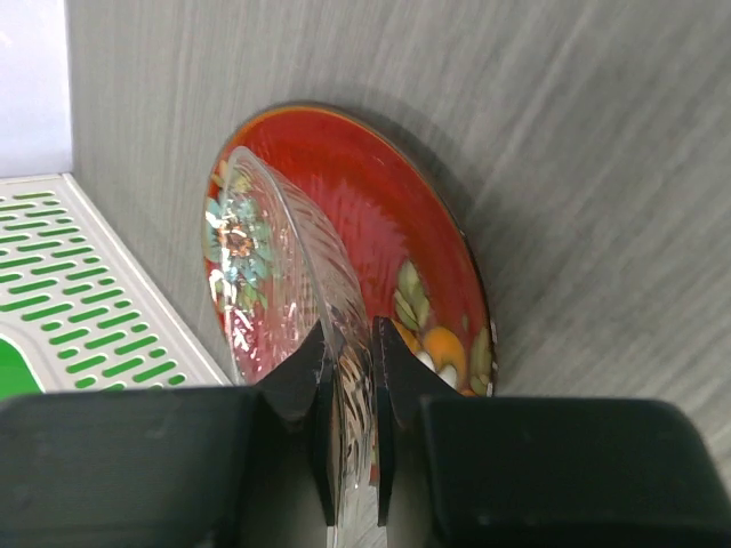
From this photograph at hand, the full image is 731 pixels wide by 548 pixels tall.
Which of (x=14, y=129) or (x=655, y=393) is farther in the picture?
(x=14, y=129)

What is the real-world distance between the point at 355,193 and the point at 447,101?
0.043 meters

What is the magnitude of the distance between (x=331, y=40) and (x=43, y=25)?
0.260m

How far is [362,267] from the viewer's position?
0.559ft

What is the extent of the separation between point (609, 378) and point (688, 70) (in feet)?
0.275

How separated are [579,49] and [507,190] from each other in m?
0.041

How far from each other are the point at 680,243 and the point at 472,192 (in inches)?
2.33

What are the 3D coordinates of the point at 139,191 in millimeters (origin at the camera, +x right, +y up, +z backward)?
(-154, 56, -300)

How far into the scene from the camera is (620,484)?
0.099ft

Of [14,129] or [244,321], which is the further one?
[14,129]

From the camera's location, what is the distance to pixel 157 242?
30.3cm

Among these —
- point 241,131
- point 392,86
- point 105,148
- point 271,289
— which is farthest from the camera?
point 105,148

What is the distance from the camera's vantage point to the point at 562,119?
0.401ft

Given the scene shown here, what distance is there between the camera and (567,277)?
0.133m

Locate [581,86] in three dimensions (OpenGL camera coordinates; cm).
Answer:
(5.7, 5.0, -11.7)

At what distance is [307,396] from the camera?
0.079 m

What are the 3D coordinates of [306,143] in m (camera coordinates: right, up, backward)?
(-0.023, 0.049, -0.167)

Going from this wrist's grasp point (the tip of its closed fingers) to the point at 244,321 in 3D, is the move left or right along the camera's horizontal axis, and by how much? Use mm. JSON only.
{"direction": "left", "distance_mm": 59}

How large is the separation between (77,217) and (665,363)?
379mm

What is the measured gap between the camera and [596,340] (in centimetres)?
13.2

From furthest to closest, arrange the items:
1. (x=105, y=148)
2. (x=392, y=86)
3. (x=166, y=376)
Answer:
(x=105, y=148)
(x=166, y=376)
(x=392, y=86)

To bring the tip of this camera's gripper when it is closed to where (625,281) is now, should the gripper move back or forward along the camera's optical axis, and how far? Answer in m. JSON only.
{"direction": "back", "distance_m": 0.027}

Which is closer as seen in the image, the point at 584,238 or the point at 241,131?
the point at 584,238

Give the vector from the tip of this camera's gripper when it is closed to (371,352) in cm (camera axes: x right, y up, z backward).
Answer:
(0.4, -0.4, 2.5)

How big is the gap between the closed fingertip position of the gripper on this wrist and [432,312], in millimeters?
26

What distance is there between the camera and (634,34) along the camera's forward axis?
10.7 cm

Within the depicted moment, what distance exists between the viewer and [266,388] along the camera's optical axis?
0.084m
